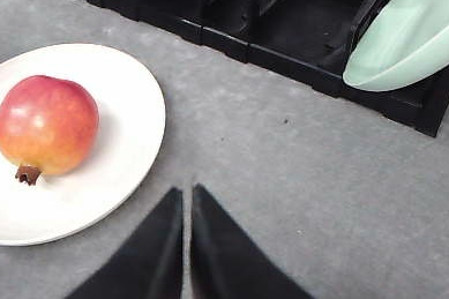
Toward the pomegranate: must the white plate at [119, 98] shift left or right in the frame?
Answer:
left
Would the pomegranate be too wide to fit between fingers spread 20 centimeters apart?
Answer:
No.
